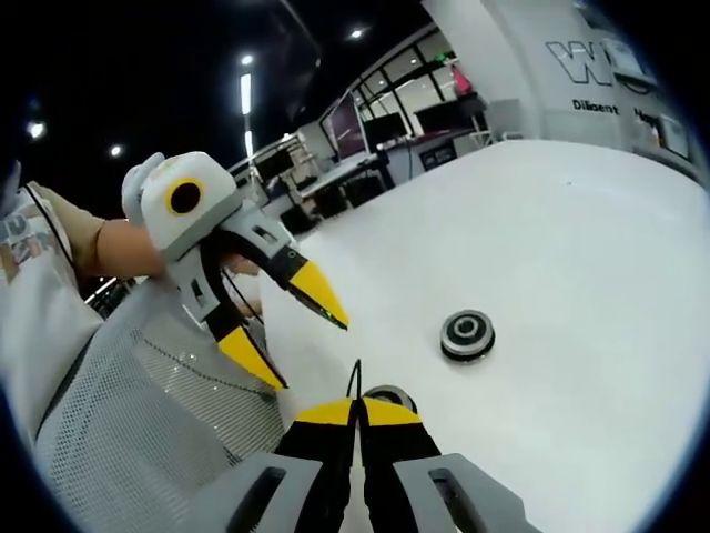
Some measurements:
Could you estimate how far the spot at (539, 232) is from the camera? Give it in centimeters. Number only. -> 22.8
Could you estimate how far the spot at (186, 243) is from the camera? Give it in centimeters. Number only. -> 13.6
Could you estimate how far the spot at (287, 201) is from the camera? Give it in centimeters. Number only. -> 278.8
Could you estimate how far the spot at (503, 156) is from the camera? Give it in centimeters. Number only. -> 52.8
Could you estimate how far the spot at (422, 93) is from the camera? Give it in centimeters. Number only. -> 233.5
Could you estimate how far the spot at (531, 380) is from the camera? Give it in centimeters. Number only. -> 12.1
